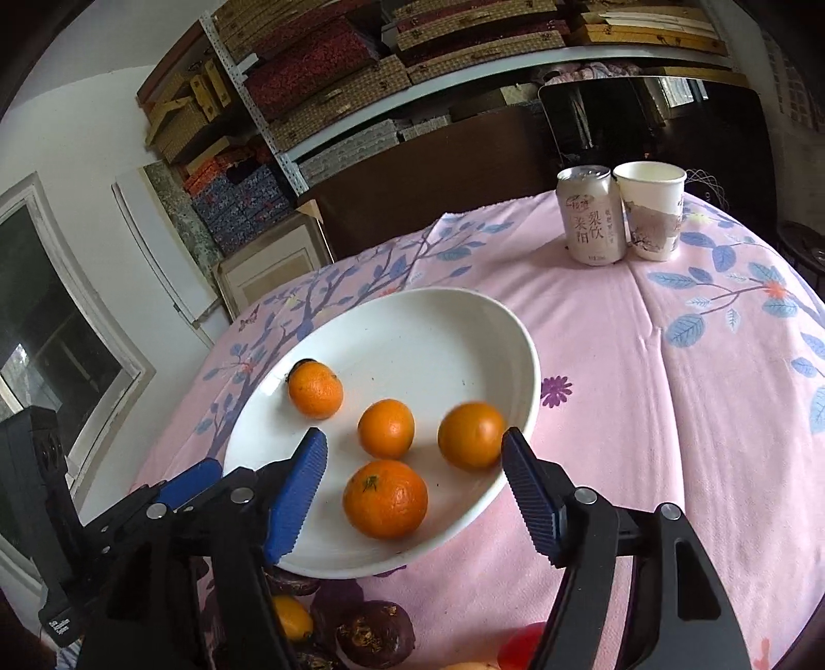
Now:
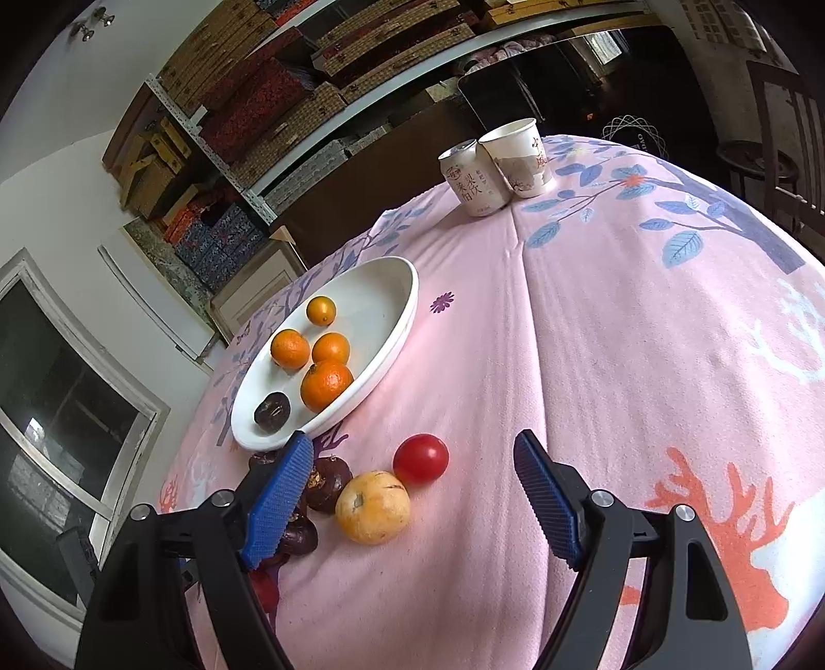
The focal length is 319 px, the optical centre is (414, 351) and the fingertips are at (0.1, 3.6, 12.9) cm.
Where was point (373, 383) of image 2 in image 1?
[467, 518]
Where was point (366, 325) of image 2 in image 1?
[438, 390]
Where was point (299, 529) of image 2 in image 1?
out of view
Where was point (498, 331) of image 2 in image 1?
[642, 470]
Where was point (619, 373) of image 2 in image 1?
[760, 563]
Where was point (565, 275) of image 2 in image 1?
[719, 406]
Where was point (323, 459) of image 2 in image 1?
[374, 602]
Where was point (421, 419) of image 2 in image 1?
[526, 578]
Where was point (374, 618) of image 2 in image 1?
out of view
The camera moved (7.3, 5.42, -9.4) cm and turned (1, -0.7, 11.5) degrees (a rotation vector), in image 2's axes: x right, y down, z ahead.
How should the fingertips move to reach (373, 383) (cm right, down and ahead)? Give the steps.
In image 1: (467, 518)
Lens distortion: noticeable, but triangulation still works here
With the camera's turn undone = (467, 518) rotated by (-1, 0.7, -11.5) degrees = (505, 511)
Parallax in x = 505 - 373 = 132 px
Pixels from centre = 505 - 414 = 91 px
Depth = (focal length * move right - pixels from centre * move ahead) / parallax = (319 * 7.3 - 91 * (-9.4)) / 132 = (2328.7 - (-855.4)) / 132 = 3184.1 / 132 = 24.1 cm
Right of the camera = (x - centre x) * depth / focal length = (373 - 414) * 24.1 / 319 = -3.1 cm
Down from the camera = (y - centre y) * depth / focal length = (383 - 351) * 24.1 / 319 = 2.4 cm
Offset = (right, down, depth) - fingertips = (-3.1, 2.4, 24.1) - (0.1, 3.6, 12.9) = (-3.2, -1.2, 11.2) cm
Between the fingers? no
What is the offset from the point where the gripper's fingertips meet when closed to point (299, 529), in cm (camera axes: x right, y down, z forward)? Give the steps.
In image 1: out of view, so can't triangulate
Depth: about 17.5 cm
Right of the camera: about -7.6 cm
Down from the camera: about 11.7 cm
Offset = (right, down, depth) - fingertips = (-7.6, 11.7, 17.5) - (0.1, 3.6, 12.9) = (-7.7, 8.1, 4.6) cm
Between the fingers? no
